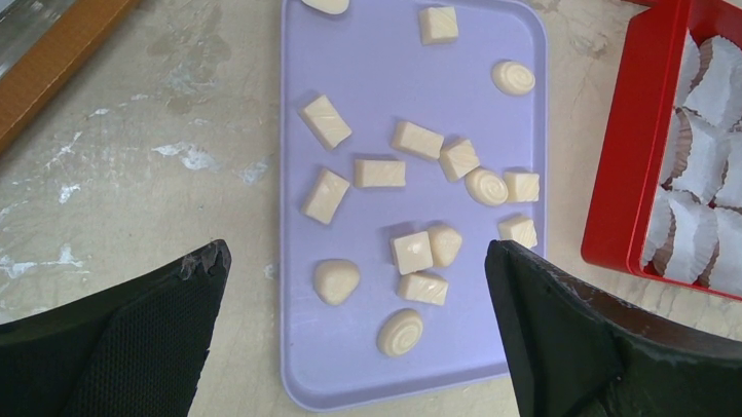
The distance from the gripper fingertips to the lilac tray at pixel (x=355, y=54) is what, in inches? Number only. 8.0
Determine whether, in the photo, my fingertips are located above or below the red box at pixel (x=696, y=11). below
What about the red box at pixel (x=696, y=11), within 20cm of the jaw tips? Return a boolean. false
